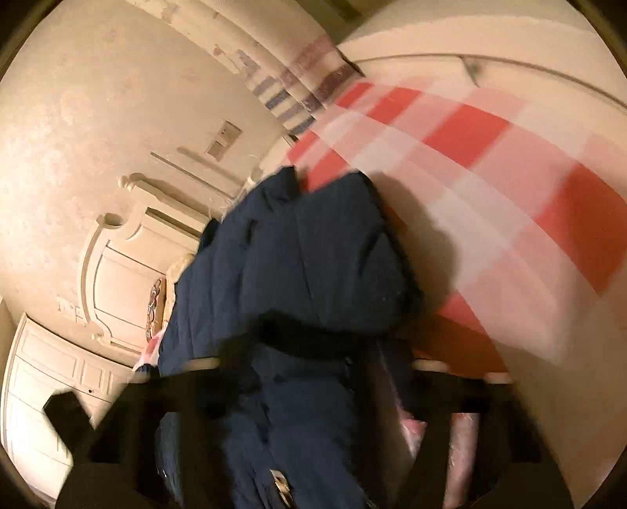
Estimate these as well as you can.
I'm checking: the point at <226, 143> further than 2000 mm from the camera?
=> no
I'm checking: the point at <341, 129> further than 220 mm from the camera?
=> yes
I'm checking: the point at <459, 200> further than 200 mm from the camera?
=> no
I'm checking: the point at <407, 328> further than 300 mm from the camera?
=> no
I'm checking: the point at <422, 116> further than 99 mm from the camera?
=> yes
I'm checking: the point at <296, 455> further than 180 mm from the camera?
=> no
